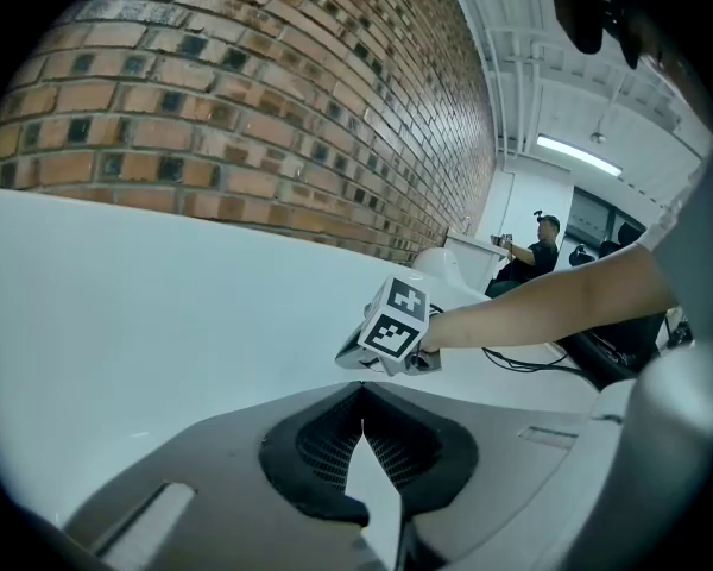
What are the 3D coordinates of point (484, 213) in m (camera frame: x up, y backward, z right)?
(1.281, -2.679, 2.266)

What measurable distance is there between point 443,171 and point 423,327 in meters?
1.133

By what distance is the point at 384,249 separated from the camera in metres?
0.785

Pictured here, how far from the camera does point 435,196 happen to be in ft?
3.151

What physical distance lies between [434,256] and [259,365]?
84.1 cm

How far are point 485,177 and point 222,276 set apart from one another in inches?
118.92

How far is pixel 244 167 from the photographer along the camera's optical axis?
284 mm

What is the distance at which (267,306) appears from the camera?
0.375 metres

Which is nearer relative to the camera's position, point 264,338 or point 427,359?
point 427,359

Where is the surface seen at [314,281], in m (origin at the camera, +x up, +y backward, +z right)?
(0.011, -0.455, -0.109)

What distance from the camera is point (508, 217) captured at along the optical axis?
245.1cm

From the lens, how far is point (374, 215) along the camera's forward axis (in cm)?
64.1

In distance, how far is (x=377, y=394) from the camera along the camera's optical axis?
8.5 cm

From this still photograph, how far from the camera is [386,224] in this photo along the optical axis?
0.719m

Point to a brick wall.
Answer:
(267, 100)

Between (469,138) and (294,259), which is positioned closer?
(294,259)

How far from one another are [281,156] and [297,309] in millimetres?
364

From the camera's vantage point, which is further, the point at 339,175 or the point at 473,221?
the point at 473,221

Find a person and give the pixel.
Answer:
[529, 252]
